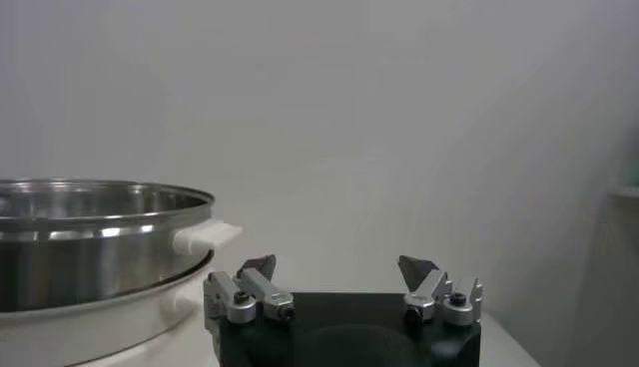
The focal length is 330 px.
how far away is point (25, 131) from the camera in this shot
A rough figure will do.
around 71 cm
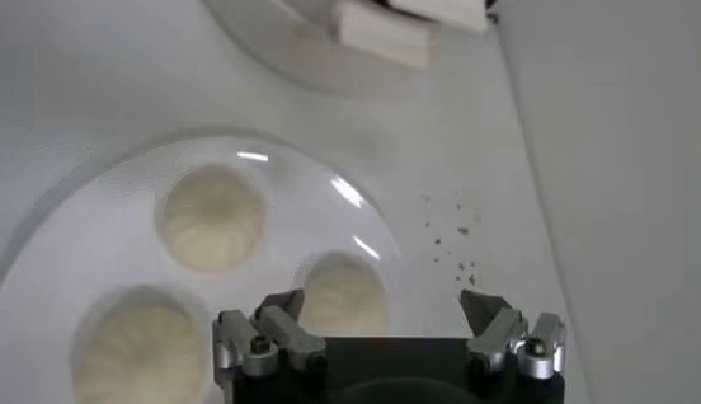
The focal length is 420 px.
how far away is point (84, 327) from the camera in this shot
A rough figure will do.
around 30 cm
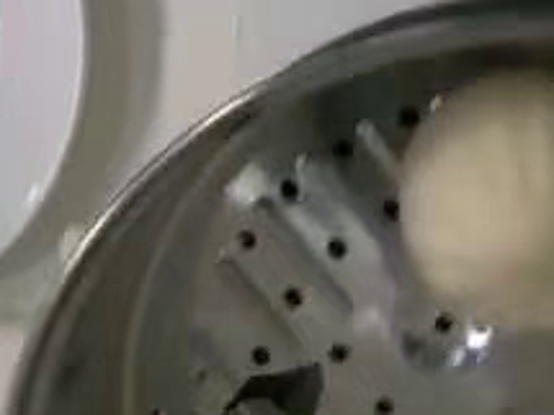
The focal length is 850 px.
how far away is point (202, 14) from the camera in this shot
A rough figure will do.
around 42 cm
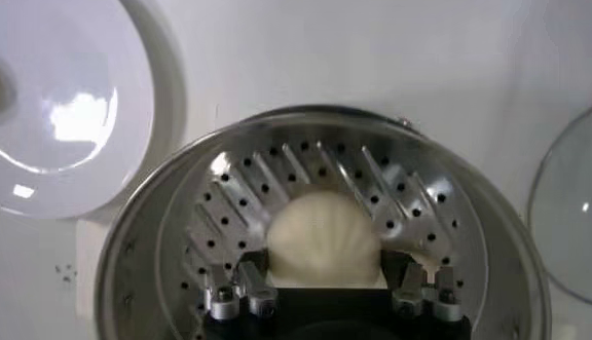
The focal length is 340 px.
how far away is point (439, 85) from the camera in this shot
A rough figure will do.
around 38 cm
